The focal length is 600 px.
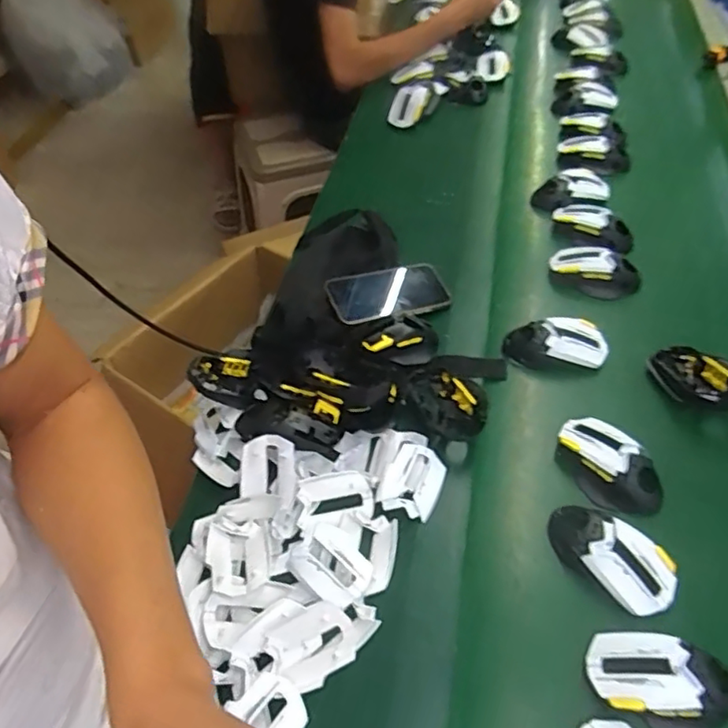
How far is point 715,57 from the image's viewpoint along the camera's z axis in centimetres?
114.7

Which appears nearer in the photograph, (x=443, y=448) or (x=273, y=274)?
(x=443, y=448)

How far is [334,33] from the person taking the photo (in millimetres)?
1177

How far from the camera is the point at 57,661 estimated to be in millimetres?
380

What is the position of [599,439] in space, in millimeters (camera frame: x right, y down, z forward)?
(250, 80, 632)

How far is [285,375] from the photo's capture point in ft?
2.233

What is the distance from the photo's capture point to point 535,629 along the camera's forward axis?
0.537m

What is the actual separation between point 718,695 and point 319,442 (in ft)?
1.342

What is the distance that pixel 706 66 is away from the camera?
114.9 cm

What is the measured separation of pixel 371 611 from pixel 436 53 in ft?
3.562

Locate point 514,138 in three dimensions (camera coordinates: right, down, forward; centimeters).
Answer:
(28.0, -42.1, 111.5)

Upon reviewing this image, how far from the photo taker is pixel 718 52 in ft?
3.778

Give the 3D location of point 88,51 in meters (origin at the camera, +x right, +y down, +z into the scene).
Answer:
(-1.072, -1.216, 2.325)

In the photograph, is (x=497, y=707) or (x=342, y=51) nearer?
(x=497, y=707)

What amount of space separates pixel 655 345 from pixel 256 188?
1.064 meters

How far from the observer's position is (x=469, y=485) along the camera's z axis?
636 mm

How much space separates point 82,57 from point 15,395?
2505mm

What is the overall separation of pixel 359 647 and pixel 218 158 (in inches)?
73.90

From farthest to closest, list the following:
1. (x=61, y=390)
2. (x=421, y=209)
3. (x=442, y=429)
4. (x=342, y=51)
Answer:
(x=342, y=51), (x=421, y=209), (x=442, y=429), (x=61, y=390)

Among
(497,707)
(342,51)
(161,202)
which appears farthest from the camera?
(161,202)

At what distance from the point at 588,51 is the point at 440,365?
33.20 inches

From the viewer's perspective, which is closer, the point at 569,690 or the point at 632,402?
the point at 569,690

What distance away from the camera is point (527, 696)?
500mm
